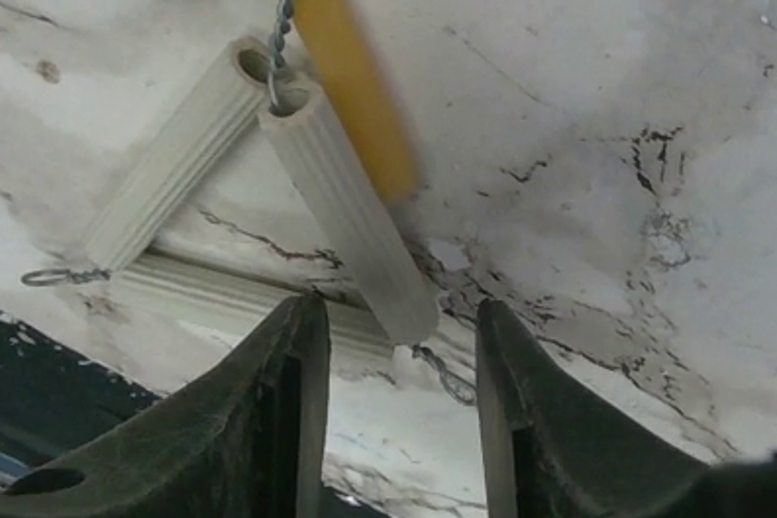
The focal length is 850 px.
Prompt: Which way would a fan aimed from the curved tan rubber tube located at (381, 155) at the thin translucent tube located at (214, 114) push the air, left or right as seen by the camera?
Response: left

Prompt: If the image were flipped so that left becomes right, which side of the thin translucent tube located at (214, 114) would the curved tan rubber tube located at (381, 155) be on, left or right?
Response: left

